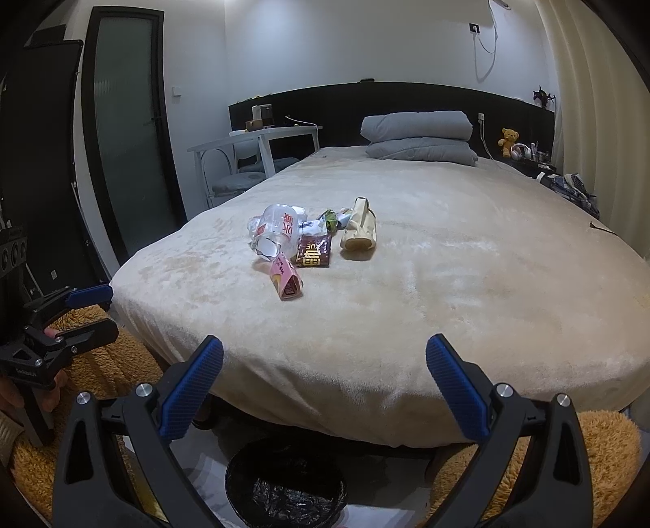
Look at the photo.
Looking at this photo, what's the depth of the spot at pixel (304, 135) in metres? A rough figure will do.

Looks like 2.0 m.

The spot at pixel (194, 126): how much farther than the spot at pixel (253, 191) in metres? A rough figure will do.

by 0.8 m

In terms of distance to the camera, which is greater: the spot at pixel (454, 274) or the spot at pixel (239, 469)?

That's the spot at pixel (239, 469).

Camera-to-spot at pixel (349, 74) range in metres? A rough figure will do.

Its depth is about 1.6 m.

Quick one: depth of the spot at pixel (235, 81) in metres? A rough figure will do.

Roughly 1.9 m.

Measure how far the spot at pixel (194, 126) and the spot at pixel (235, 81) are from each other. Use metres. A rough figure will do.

Straight line: 0.7 m.

